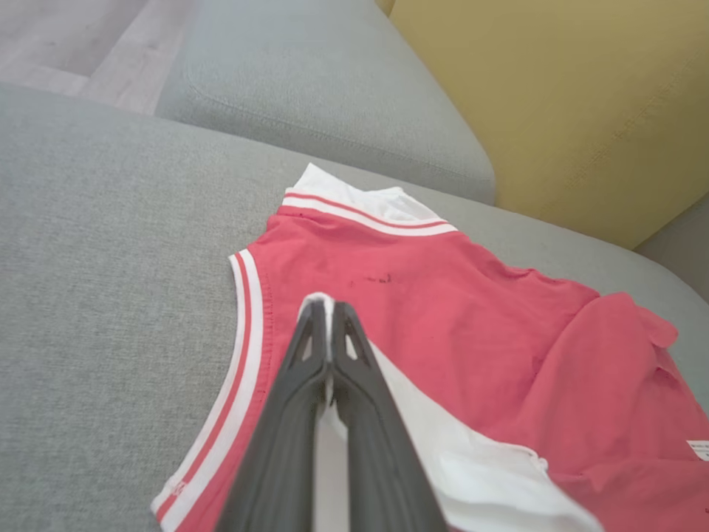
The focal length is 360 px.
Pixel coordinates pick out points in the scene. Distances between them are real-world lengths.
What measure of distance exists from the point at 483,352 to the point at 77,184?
0.30 metres

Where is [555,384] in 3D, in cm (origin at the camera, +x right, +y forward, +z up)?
(13.4, 24.4, -7.9)

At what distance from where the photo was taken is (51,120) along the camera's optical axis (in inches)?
10.30

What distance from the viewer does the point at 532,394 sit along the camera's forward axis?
234mm

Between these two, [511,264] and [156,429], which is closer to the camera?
[156,429]

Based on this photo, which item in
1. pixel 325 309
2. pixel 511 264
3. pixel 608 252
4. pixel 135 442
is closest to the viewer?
pixel 325 309

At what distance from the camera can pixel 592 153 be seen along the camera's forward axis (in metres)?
0.59

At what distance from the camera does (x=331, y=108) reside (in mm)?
533

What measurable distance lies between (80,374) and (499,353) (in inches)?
9.96

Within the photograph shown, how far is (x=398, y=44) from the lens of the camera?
946 millimetres

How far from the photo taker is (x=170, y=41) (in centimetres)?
129.4

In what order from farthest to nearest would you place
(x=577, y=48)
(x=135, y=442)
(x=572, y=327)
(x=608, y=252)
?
(x=577, y=48)
(x=608, y=252)
(x=572, y=327)
(x=135, y=442)

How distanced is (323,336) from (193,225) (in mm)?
186

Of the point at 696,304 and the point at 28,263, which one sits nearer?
the point at 28,263

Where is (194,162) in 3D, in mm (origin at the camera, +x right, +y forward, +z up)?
(-132, 290, 86)

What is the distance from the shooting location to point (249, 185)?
0.964ft

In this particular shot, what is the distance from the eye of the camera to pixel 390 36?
95.1 cm

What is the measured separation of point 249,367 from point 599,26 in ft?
2.49

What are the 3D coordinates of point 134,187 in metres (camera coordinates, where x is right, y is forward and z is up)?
(-0.155, 0.242, 0.056)

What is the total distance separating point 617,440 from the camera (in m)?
0.25

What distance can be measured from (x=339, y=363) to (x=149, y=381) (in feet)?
0.42

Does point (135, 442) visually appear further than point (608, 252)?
No

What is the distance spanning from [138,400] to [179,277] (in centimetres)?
7.5
